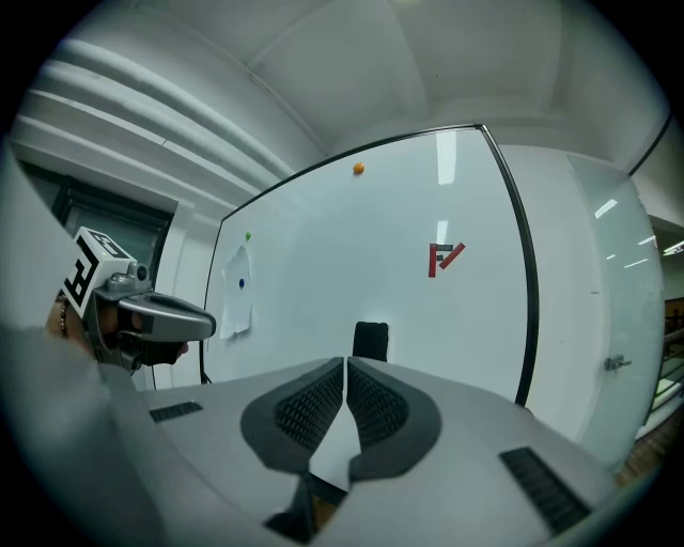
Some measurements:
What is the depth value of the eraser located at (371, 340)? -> 26.6 centimeters.
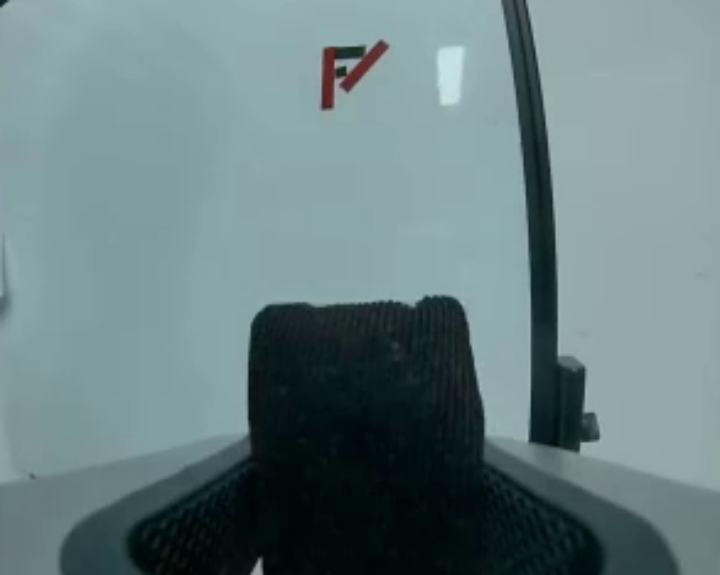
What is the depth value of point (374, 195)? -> 28.5 centimeters.
